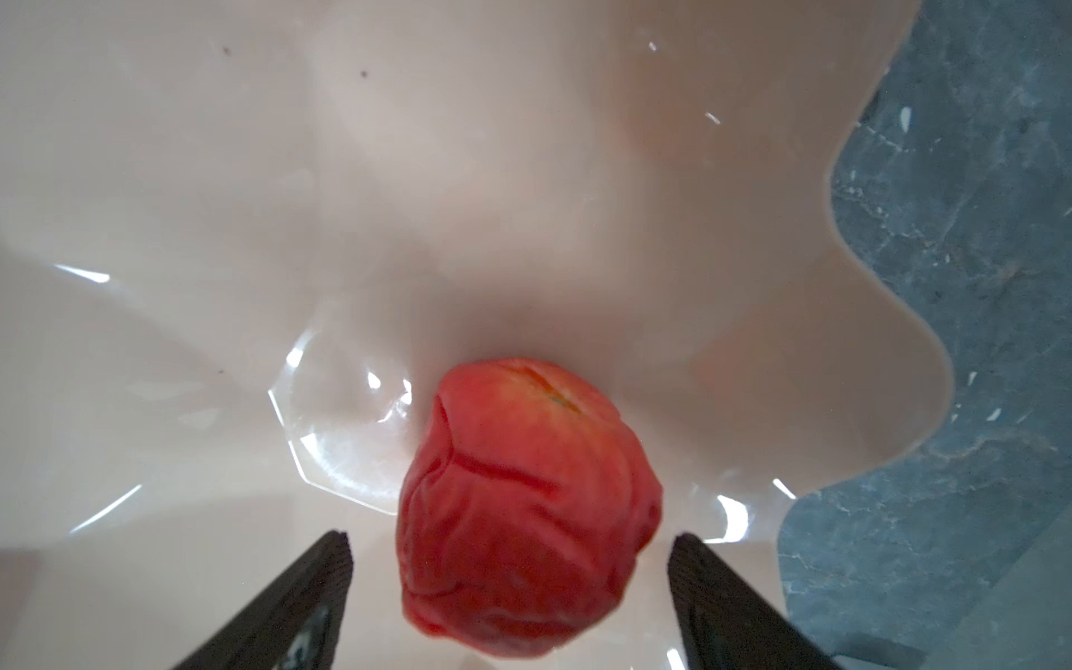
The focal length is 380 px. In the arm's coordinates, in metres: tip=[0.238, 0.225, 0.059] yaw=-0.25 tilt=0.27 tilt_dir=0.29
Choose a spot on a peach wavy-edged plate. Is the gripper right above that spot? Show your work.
Peach wavy-edged plate: at (321, 199)
Going straight down, the gripper lands at: (508, 549)
Gap right in the image ≈ -0.037 m
Gap up in the image ≈ 0.078 m
Image right, in the arm's axes = (cos(yaw), sin(yaw)) = (cos(-0.25), sin(-0.25)) = (0.969, -0.247)
Image up, in the arm's axes = (-sin(yaw), cos(yaw)) = (0.247, 0.969)
Move = gap right × image right + gap up × image up = -0.037 × (0.969, -0.247) + 0.078 × (0.247, 0.969) = (-0.017, 0.085) m
Target = tip + move = (0.238, 0.225) + (-0.017, 0.085) = (0.221, 0.310) m
Length of the move = √((-0.017)² + 0.085²) = 0.087 m
Lined up (within 0.02 m)? 0.087 ≥ 0.02, so no
